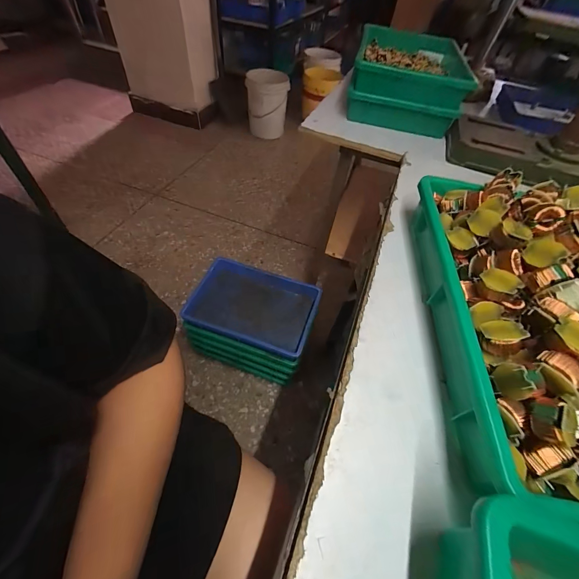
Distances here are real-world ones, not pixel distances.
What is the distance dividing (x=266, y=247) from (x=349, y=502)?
1.221m

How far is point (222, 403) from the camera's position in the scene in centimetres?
92.7

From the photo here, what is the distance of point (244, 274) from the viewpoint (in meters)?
0.914

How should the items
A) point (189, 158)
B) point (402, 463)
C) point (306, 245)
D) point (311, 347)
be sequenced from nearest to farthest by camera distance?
1. point (402, 463)
2. point (311, 347)
3. point (306, 245)
4. point (189, 158)

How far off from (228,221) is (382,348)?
130.6 cm

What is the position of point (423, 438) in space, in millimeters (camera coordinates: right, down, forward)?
(116, 129, 243)

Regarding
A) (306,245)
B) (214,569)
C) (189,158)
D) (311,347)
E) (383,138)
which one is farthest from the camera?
(189,158)

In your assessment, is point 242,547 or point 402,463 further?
point 242,547

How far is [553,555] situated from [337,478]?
15.5 cm

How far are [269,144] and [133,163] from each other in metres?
0.885

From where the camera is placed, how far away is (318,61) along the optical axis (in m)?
2.312

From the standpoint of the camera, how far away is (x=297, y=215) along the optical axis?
153.7 cm

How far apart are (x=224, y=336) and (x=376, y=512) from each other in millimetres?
666

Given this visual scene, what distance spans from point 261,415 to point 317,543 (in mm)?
767

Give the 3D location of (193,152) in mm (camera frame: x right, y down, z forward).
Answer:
(-641, -917, 1876)

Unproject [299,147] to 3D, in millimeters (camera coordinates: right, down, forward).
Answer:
(67, -932, 1839)

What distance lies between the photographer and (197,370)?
3.221 feet

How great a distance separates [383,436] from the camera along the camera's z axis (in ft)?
0.789

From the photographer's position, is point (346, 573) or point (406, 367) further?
point (406, 367)

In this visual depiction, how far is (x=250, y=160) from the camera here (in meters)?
1.900

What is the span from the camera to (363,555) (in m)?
0.189

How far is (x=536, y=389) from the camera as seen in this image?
0.655ft

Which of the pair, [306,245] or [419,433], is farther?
[306,245]
